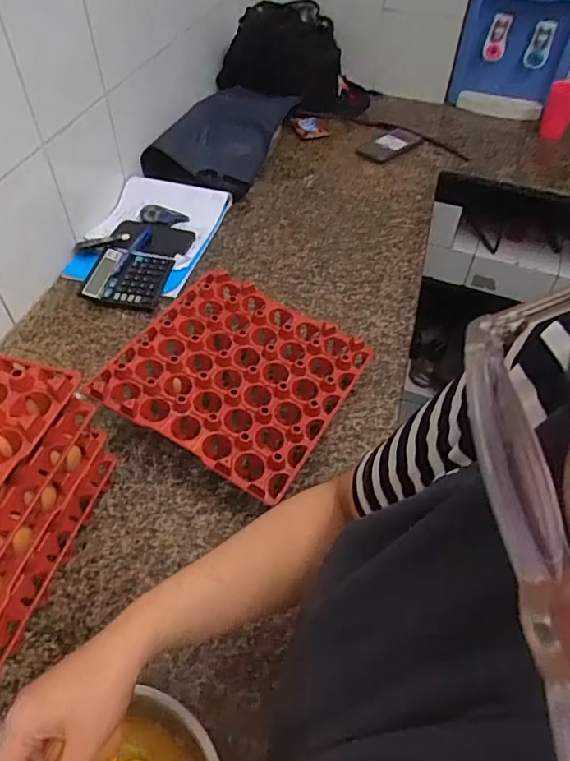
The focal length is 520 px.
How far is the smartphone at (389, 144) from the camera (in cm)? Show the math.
Edge pixels: (363, 158), (413, 133)
True size across the line of sight ≈ 13.5 cm
Size in the image = sqrt((413 - 363)^2 + (158 - 133)^2) = 56 px
Depth = focal length * true size / size in the image = 520 * 13.5 / 56 = 125.4 cm
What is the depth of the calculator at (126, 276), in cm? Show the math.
Edge pixels: (89, 273), (164, 287)
True size across the line of sight ≈ 13.1 cm
Size in the image = sqrt((164 - 89)^2 + (287 - 273)^2) = 76 px
Depth = focal length * true size / size in the image = 520 * 13.1 / 76 = 89.6 cm
